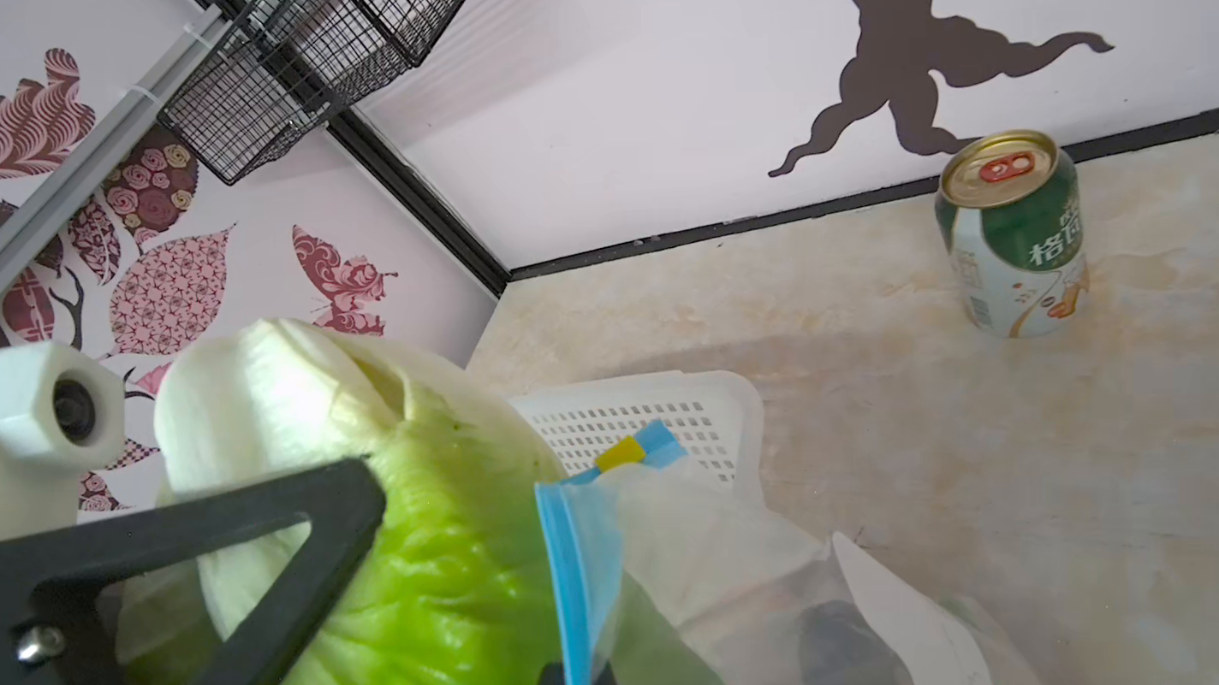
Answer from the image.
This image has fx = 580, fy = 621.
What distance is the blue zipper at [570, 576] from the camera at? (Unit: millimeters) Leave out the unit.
94
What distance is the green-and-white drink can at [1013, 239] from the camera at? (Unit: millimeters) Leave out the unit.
313
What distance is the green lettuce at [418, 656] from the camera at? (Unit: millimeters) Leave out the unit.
111
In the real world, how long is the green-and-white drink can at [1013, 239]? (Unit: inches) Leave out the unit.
4.4
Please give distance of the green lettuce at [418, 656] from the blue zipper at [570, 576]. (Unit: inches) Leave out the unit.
1.5
